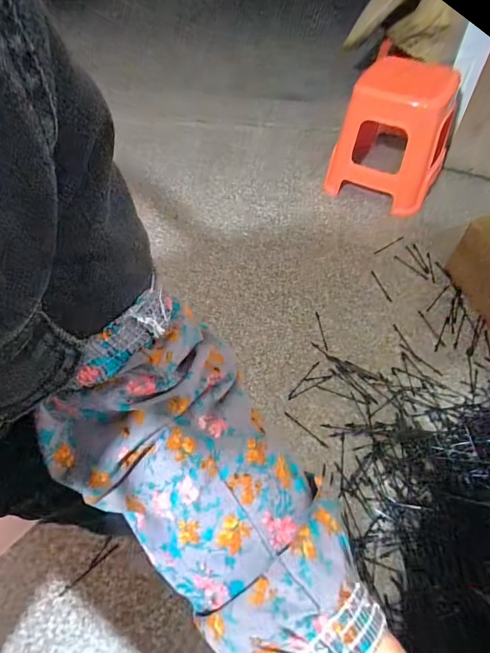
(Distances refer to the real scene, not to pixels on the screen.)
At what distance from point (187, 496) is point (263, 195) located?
123.7 cm

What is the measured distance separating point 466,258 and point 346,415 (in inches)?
22.78

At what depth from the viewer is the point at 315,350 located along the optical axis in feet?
3.091

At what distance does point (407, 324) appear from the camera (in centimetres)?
96.7

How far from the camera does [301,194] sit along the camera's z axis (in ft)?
4.127

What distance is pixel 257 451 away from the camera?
227 millimetres

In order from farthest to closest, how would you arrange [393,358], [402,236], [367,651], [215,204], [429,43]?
[429,43]
[215,204]
[402,236]
[393,358]
[367,651]

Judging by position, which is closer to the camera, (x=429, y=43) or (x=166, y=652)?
(x=166, y=652)

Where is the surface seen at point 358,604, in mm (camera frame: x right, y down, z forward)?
(58, 141, 195)

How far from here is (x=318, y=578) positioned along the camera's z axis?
189mm

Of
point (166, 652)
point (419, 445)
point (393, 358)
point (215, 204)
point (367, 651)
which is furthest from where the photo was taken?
point (215, 204)

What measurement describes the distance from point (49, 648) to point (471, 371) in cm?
97.6

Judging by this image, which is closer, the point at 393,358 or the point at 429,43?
the point at 393,358

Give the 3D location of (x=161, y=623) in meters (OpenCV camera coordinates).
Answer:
(-0.138, 0.490, 0.635)

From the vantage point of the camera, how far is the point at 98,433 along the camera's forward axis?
8.60 inches

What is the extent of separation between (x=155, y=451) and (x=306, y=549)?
9.5cm

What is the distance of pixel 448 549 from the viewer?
2.156 feet

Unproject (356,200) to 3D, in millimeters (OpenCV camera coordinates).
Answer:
(363, -410, 1246)

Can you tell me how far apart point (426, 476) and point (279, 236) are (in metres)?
0.751

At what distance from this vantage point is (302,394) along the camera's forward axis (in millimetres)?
869

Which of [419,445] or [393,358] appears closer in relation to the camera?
[419,445]

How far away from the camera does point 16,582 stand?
2.230ft

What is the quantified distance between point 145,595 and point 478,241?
112.6 cm
